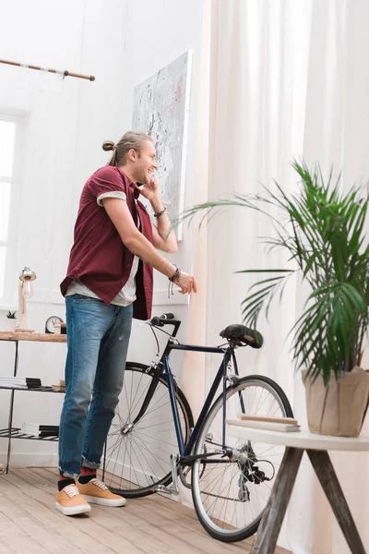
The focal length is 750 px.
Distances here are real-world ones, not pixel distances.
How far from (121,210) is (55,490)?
1.41 metres

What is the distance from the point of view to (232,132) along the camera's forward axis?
301cm

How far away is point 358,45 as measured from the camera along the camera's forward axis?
2230 mm

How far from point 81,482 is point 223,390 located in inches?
35.2

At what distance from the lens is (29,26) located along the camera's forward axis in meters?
4.41

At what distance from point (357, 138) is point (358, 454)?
912 millimetres

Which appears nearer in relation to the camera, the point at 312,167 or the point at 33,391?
the point at 312,167

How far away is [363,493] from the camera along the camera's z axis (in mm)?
2109

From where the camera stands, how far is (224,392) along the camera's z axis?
110 inches

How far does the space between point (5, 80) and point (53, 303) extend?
1.30 metres

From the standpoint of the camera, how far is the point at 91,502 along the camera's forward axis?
10.7 ft

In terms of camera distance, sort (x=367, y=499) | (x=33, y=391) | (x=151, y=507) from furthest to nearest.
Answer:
1. (x=33, y=391)
2. (x=151, y=507)
3. (x=367, y=499)

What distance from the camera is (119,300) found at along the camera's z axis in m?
3.14

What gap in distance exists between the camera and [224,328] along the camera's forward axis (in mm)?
2971

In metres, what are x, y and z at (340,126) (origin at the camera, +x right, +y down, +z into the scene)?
(0.48, -0.47, 2.32)

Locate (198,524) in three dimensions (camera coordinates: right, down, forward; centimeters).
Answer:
(6, 97, 294)

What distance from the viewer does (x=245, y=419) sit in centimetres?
183

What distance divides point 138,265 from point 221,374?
654mm

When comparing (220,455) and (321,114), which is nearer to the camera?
(321,114)

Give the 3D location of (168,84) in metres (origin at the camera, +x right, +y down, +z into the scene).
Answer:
(-0.08, -0.99, 3.85)

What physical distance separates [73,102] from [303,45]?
206cm

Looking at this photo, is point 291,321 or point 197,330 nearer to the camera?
point 291,321

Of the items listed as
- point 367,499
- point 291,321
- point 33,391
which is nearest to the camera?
point 367,499
